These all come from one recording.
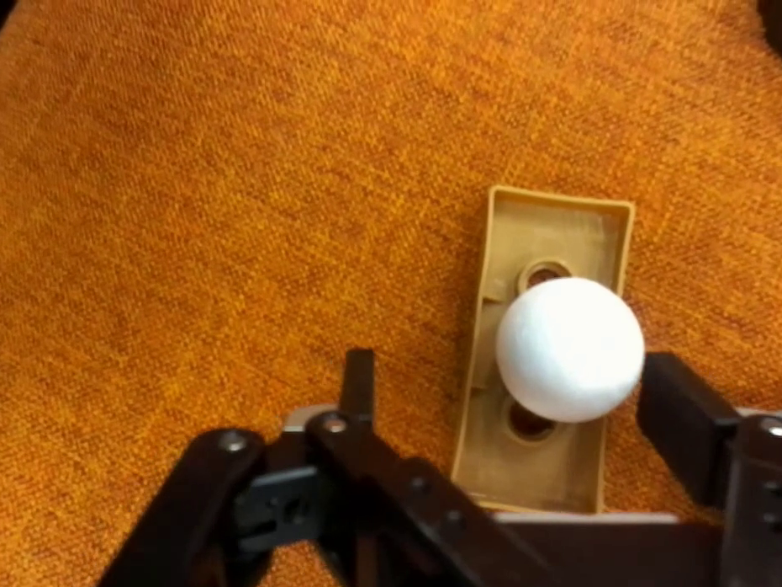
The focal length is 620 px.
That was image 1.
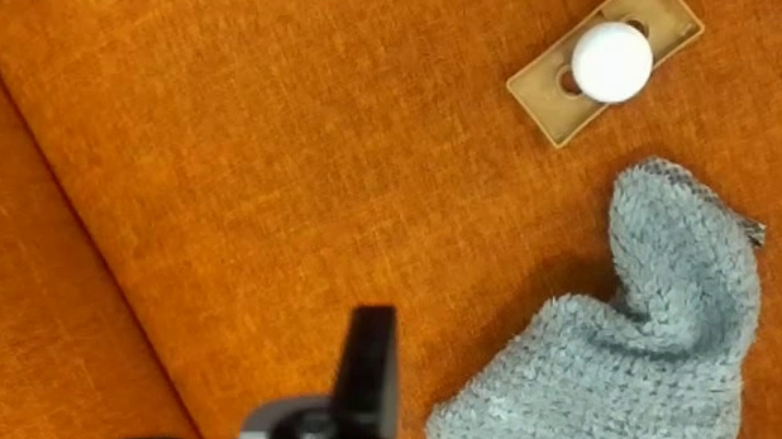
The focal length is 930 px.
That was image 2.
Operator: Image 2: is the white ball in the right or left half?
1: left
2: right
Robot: 2
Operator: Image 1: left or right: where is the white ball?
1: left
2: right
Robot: 2
